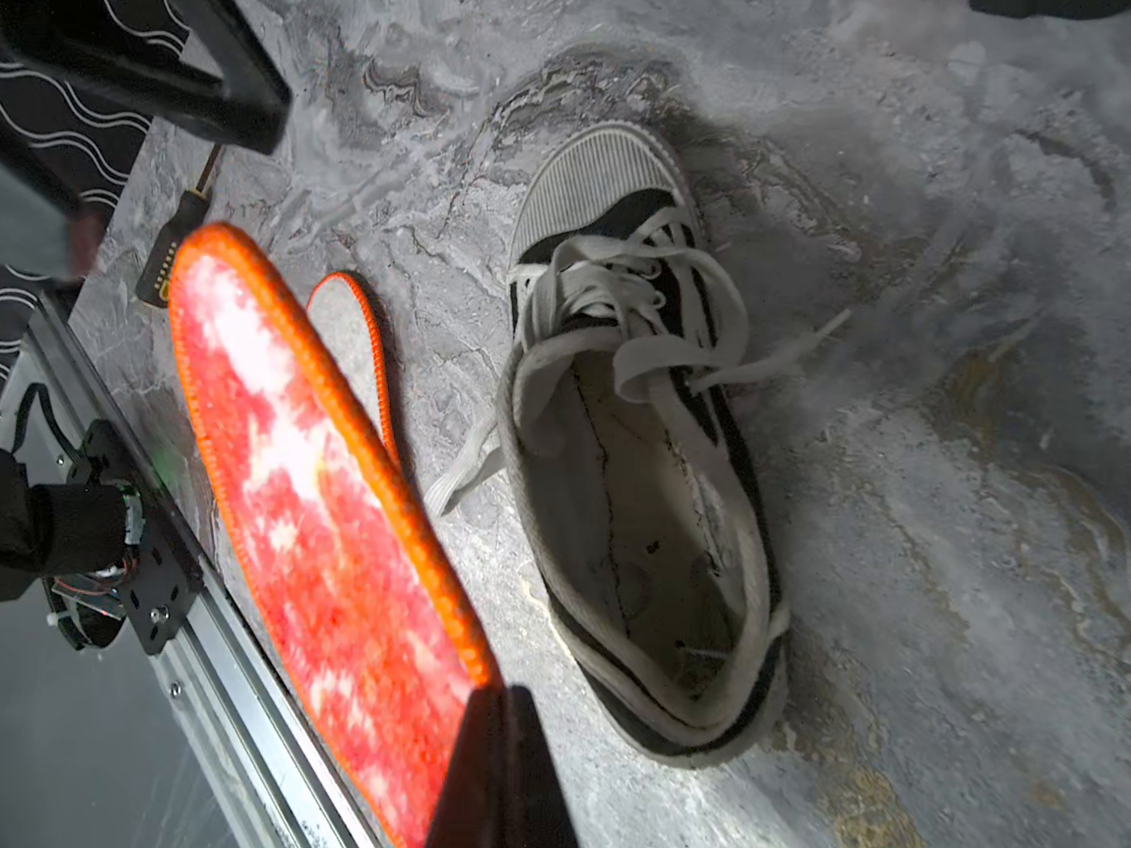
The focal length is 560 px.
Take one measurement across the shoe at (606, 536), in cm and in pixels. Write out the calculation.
Physical size ≈ 22.4 cm
Edge pixels: (550, 153), (638, 749)
Size in the image = sqrt((638 - 550)^2 + (749 - 153)^2) = 602 px
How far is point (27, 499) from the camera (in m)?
0.377
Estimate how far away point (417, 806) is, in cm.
12.1
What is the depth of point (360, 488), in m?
0.108
